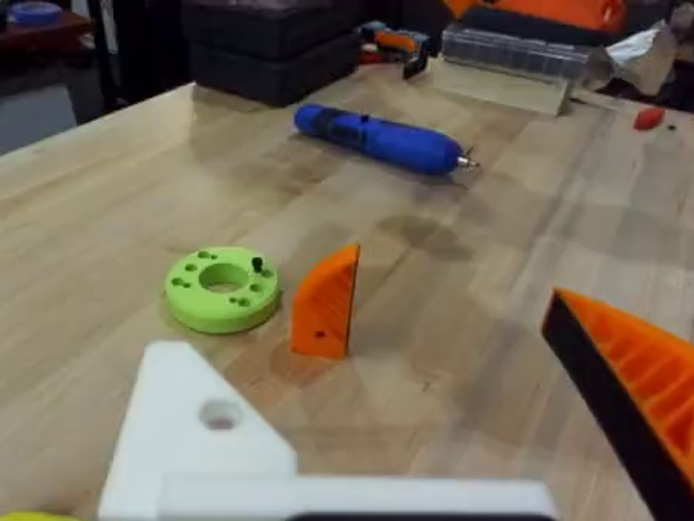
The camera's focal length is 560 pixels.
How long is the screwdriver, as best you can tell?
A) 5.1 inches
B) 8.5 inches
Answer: B)
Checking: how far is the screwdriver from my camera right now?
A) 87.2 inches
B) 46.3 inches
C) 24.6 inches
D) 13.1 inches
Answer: C)
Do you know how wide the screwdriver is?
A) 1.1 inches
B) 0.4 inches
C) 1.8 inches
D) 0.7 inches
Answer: C)
